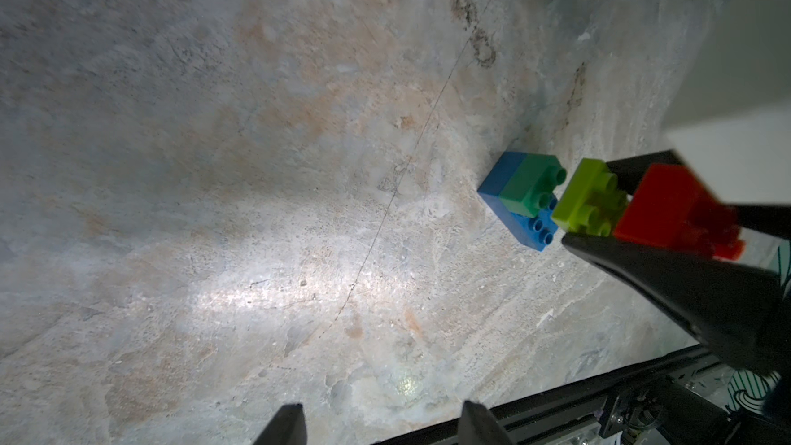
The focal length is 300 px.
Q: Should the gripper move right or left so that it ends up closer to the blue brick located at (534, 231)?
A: right
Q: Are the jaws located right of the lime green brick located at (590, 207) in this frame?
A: No.
